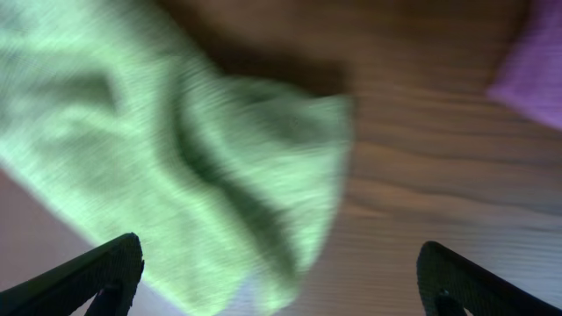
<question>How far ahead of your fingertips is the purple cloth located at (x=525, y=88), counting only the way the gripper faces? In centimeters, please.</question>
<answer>10.0</answer>
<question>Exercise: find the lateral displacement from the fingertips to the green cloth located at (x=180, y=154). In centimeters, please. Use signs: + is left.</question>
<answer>6.5</answer>
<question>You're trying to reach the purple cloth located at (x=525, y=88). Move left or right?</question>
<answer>right</answer>
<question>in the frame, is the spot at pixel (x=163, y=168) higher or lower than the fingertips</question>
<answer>higher</answer>
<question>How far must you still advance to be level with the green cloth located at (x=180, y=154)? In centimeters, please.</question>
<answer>9.8</answer>
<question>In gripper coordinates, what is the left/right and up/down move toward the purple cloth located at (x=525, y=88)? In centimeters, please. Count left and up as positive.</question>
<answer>(-14.8, 3.8)</answer>
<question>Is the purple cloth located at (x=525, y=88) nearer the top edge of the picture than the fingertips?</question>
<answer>yes</answer>
